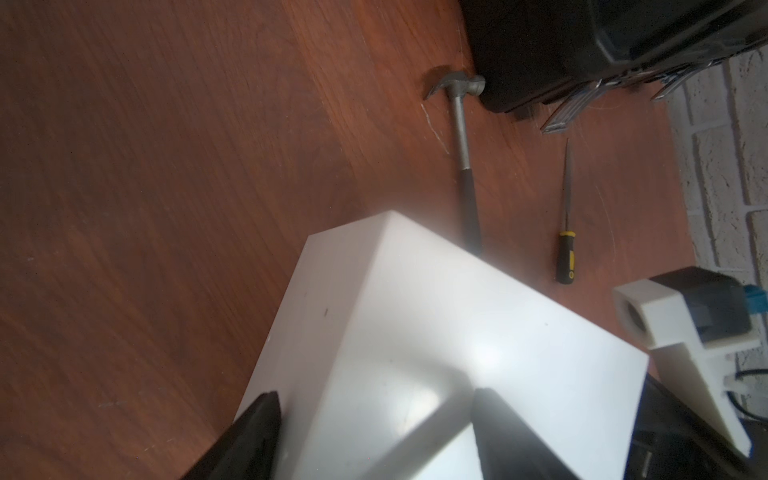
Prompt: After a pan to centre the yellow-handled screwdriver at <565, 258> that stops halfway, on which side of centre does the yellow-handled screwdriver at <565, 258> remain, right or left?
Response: right

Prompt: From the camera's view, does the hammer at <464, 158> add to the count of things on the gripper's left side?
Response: no

